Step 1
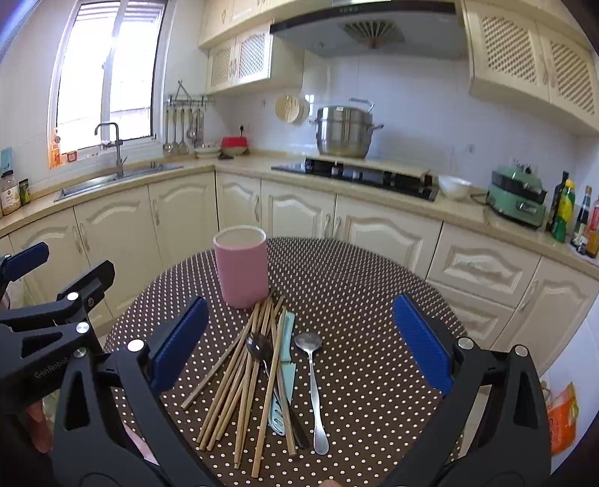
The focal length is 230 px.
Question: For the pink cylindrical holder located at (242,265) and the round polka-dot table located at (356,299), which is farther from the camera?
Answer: The round polka-dot table

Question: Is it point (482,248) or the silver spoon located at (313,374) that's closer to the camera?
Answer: The silver spoon located at (313,374)

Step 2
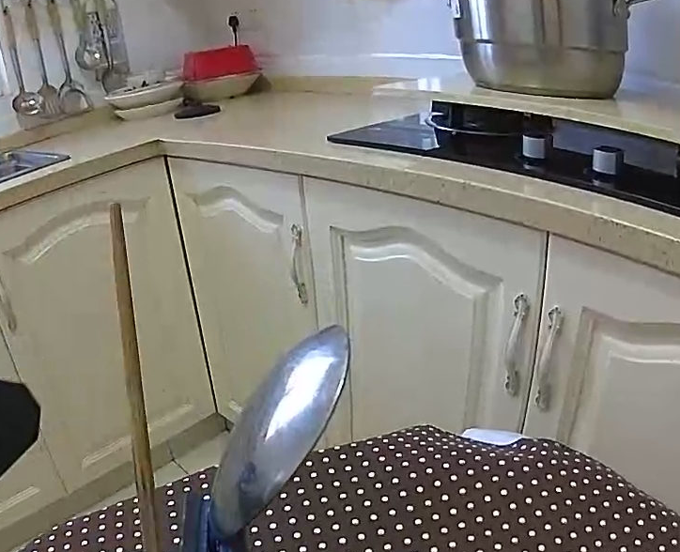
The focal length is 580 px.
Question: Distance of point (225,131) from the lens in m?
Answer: 1.094 metres

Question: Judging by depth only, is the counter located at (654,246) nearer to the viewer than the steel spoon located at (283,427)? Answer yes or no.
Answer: No

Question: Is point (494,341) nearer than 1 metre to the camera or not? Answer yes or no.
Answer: Yes

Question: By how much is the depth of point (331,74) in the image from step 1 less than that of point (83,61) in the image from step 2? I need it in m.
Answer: 0.246 metres

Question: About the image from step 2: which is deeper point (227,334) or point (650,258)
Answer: Point (227,334)

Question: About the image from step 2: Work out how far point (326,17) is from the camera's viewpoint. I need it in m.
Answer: 1.456 metres

